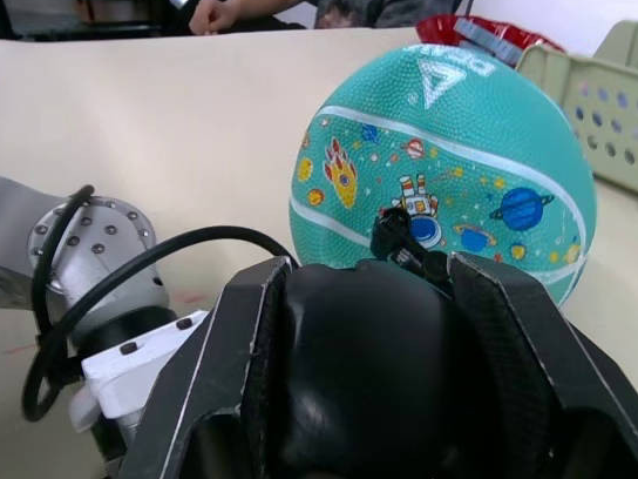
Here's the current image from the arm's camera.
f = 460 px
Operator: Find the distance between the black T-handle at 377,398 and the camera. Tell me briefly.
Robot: About 6.7 centimeters from the camera.
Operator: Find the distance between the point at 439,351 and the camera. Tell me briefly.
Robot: About 7.2 centimeters from the camera.
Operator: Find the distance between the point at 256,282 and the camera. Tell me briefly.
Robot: About 7.8 centimeters from the camera.
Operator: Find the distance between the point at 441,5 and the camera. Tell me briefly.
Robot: About 95.5 centimeters from the camera.
